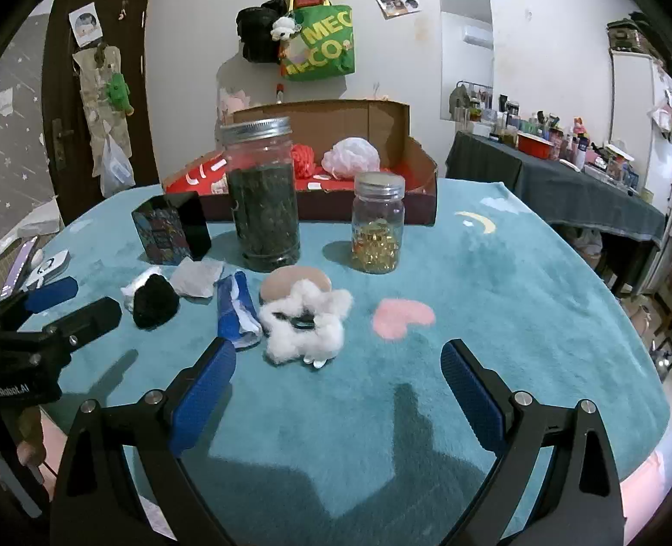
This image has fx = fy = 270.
Depth-wise, the point at column 378, row 382 or the point at column 229, row 69: which comes first?
The point at column 378, row 382.
Is the point at column 242, row 343 further back in the scene than the point at column 367, row 59? Return a boolean.
False
Less than 11 cm from the camera: is that where the point at column 369, row 222 is? Return a boolean.
False
Estimate depth: the point at column 242, row 71.
104.3 cm.
Judging from the image, how far is the point at column 229, row 69 from the point at column 242, row 71?
8.3 cm.
